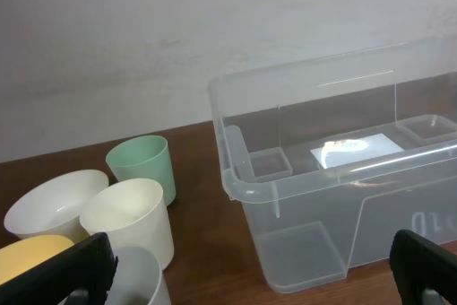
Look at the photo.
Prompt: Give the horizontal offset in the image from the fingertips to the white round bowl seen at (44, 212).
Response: Probably 0.291 m left.

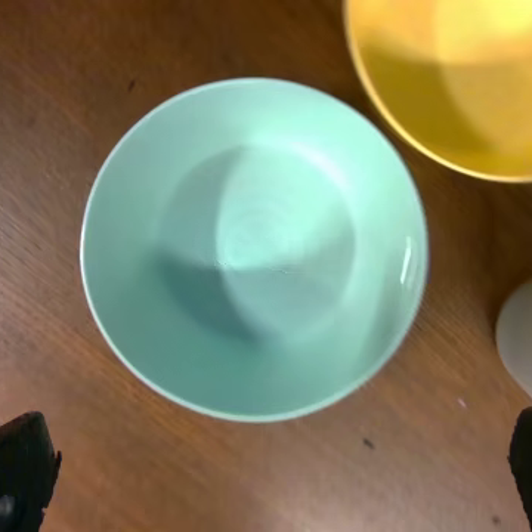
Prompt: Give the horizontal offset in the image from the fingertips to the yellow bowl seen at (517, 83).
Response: Probably 0.101 m right.

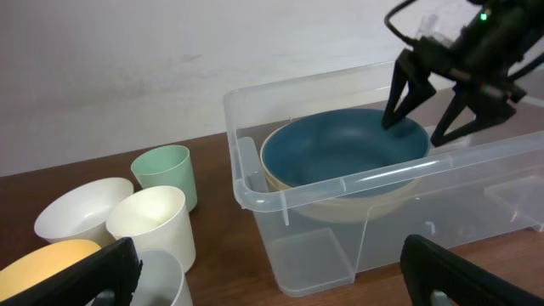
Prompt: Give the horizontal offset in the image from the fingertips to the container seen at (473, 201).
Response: Probably 0.182 m right.

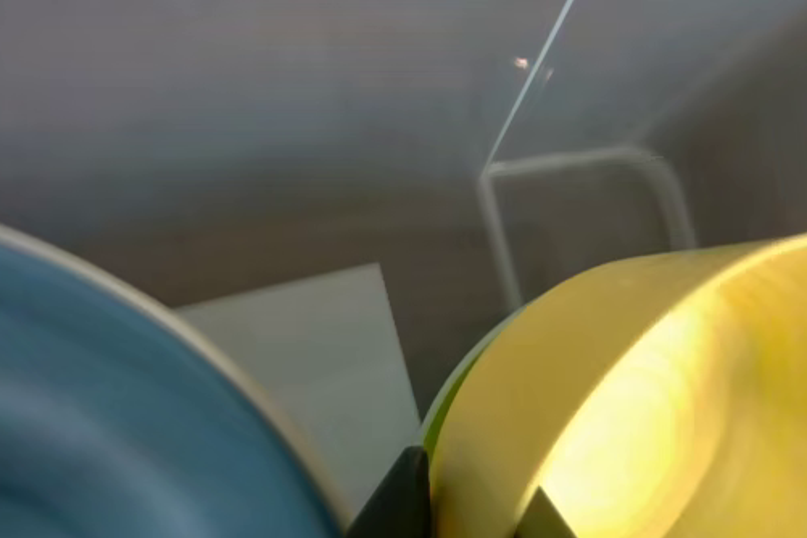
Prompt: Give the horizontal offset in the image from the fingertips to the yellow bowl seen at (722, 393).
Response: Probably 0.067 m right.

